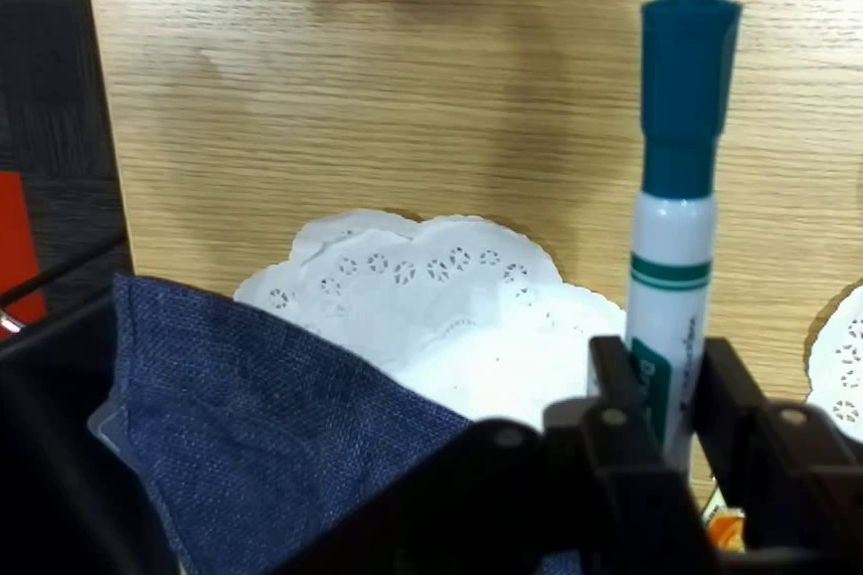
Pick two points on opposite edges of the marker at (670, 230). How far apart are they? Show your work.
True span ≈ 1.6 cm
Edge pixels: (633, 226), (714, 235)
Apparent span = sqrt((714 - 633)^2 + (235 - 226)^2) = 81 px
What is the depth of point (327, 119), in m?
0.389
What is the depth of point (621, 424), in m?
0.125
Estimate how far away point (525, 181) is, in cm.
38.9
